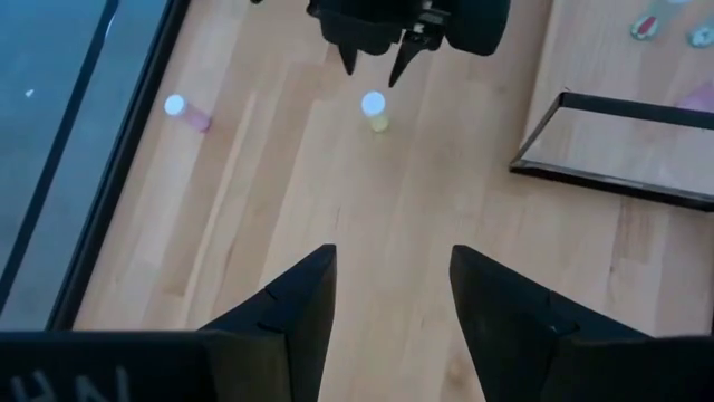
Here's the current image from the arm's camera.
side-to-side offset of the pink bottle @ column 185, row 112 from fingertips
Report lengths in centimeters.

left 23.1 cm

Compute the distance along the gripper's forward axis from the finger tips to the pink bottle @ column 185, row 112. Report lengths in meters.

0.366 m

